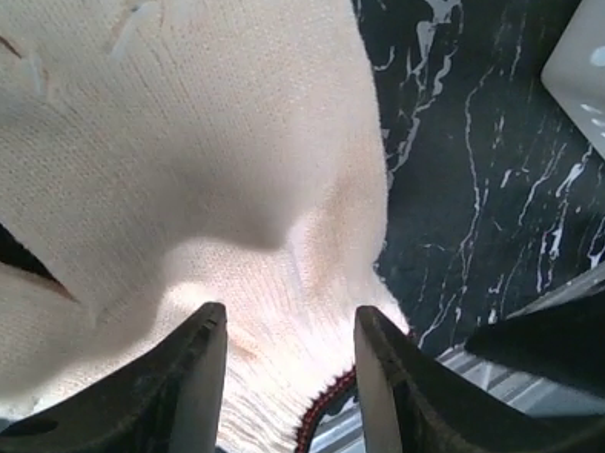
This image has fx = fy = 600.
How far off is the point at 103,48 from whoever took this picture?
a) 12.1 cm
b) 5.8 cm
a
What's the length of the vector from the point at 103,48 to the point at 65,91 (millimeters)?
12 mm.
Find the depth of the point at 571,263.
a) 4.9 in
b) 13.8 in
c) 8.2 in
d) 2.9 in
b
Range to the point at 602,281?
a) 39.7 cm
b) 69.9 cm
a
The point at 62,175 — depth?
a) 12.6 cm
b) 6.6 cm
a
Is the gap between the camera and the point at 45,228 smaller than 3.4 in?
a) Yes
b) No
b
